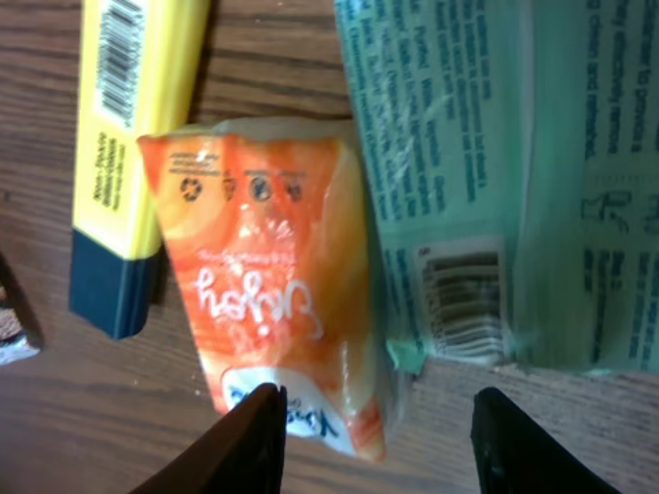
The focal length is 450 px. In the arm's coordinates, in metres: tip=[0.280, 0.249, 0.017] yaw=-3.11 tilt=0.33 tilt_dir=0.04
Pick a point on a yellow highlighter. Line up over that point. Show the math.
Yellow highlighter: pixel (142, 33)
Where the gripper would land: (384, 404)
Error right in the picture: about -0.059 m
Error up in the picture: about 0.073 m
Picture right, in the arm's axes = (cos(yaw), sin(yaw)) = (cos(-3.11), sin(-3.11)) = (-1.000, -0.032)
Picture up, in the arm's axes = (-sin(yaw), cos(yaw)) = (0.032, -1.000)
Move = error right * picture right + error up * picture up = -0.059 * (-1.000, -0.032) + 0.073 * (0.032, -1.000) = (0.061, -0.071) m
New position = tip + move = (0.280, 0.249) + (0.061, -0.071) = (0.341, 0.178) m
Length of the move = sqrt(0.061^2 + (-0.071)^2) = 0.094 m
Already lined up (within 0.02 m)? 0.094 >= 0.02, so no
